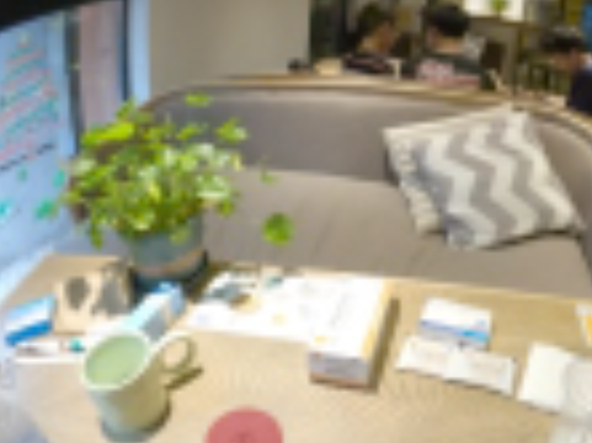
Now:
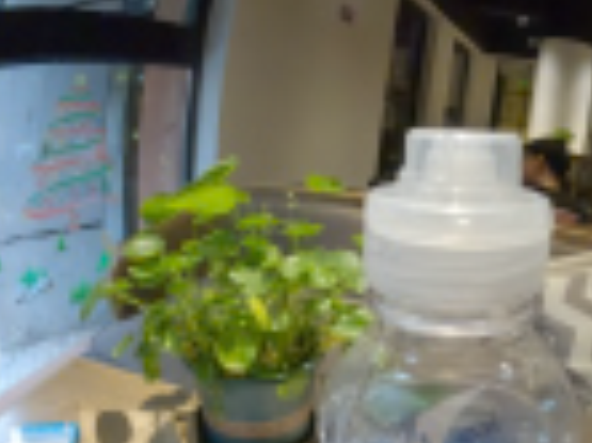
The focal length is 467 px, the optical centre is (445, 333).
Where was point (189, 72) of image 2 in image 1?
[118, 1]
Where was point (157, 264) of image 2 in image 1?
[94, 175]
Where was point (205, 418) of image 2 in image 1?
[135, 271]
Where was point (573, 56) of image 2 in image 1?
out of view
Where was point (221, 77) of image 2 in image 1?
out of view
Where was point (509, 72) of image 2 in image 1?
out of view
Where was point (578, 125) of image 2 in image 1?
out of view
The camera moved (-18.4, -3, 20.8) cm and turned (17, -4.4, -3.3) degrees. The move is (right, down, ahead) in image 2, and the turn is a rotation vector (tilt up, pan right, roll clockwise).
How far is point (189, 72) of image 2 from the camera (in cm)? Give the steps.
Same point in image 1: (118, 1)
Lens distortion: too large to triangulate
Depth ≈ 138.1 cm
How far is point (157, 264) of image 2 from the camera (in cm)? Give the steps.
Same point in image 1: (94, 175)
Lens distortion: too large to triangulate
Depth ≈ 34.6 cm
